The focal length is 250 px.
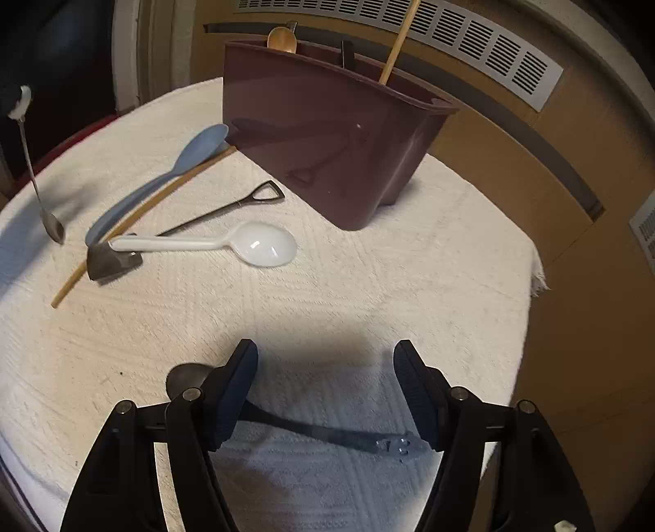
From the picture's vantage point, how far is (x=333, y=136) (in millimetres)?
133

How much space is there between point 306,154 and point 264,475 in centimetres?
18.9

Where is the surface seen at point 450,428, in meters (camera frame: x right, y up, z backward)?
(0.040, -0.048, -0.063)

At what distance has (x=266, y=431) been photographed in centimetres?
10.1

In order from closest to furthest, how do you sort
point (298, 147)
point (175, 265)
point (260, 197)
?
1. point (175, 265)
2. point (298, 147)
3. point (260, 197)

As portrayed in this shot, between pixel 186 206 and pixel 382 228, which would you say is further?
pixel 382 228

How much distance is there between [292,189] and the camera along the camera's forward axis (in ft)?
0.615

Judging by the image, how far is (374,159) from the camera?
0.129m

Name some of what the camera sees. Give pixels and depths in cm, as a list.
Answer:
- white spoon [262,246]: 14.8 cm
- maroon utensil caddy [328,135]: 13.4 cm
- wooden chopstick [145,206]: 14.9 cm
- black shovel-shaped spoon [228,206]: 16.6 cm
- dark metal spoon [310,430]: 10.6 cm

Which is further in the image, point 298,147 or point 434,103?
point 298,147

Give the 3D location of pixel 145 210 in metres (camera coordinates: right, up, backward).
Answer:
(-0.135, 0.050, -0.149)

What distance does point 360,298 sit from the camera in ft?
0.499

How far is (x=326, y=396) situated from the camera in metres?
0.117

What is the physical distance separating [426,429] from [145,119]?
0.404 metres

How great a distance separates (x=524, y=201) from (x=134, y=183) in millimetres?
441

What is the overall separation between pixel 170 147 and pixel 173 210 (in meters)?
0.100

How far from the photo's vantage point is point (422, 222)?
20.7cm

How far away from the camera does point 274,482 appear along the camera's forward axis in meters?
0.088
